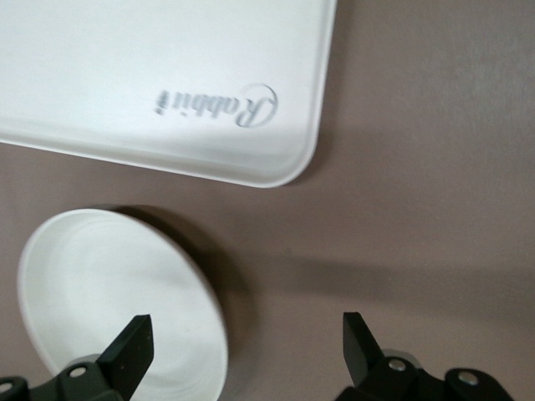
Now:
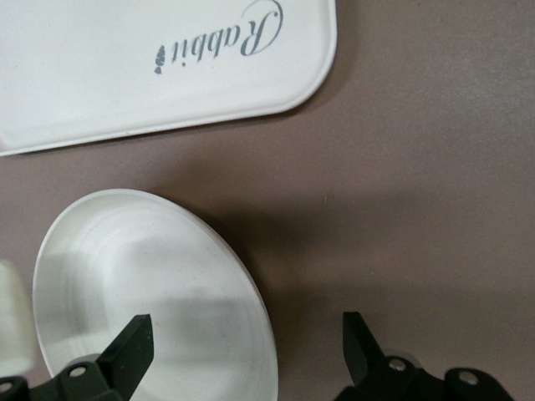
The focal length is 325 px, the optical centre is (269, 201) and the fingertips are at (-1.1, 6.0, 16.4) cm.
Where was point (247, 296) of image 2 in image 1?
[213, 310]
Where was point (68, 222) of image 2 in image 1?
[55, 229]
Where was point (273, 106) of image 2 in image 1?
[257, 179]
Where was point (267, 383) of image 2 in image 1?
[217, 368]
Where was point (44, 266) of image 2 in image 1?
[30, 266]
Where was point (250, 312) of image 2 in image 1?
[212, 318]
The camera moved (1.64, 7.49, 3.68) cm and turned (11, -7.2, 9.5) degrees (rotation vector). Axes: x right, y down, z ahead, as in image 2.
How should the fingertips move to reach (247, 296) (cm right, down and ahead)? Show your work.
Same point in image 1: (213, 310)
Lens distortion: small
With the camera's turn undone = (213, 310) rotated by (-11, 7.2, -9.5) degrees = (277, 389)
Disparity in y = 389 - 296 = 93 px
Pixels from centre = 389 - 201 = 188 px
Depth = (focal length × move down - pixels from centre × move ahead) / disparity = (325 × 7.49 - 188 × 3.68) / 93 = (2434.25 - 691.84) / 93 = 1742.41 / 93 = 18.7 cm
Right of the camera = (x - centre x) × depth / focal length = (247 - 269) × 18.7 / 325 = -1.3 cm
Down from the camera = (y - centre y) × depth / focal length = (296 - 201) × 18.7 / 325 = 5.5 cm
Offset = (right, down, depth) - fingertips = (-1.3, 5.5, 18.7) - (-1.1, 6.0, 16.4) = (-0.2, -0.5, 2.3) cm
Would the fingertips close on that exact spot? no
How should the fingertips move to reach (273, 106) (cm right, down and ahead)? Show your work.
Same point in image 1: (257, 179)
Lens distortion: small
With the camera's turn undone = (257, 179) rotated by (-11, 7.2, -9.5) degrees = (300, 240)
Disparity in y = 240 - 106 = 134 px
Pixels from centre = 240 - 201 = 39 px
Depth = (focal length × move down - pixels from centre × move ahead) / disparity = (325 × 7.49 - 39 × 3.68) / 134 = (2434.25 - 143.52) / 134 = 2290.73 / 134 = 17.1 cm
Right of the camera = (x - centre x) × depth / focal length = (273 - 269) × 17.1 / 325 = 0.2 cm
Down from the camera = (y - centre y) × depth / focal length = (106 - 201) × 17.1 / 325 = -5.0 cm
Offset = (right, down, depth) - fingertips = (0.2, -5.0, 17.1) - (-1.1, 6.0, 16.4) = (1.3, -11.0, 0.7) cm
Would the fingertips close on that exact spot? no
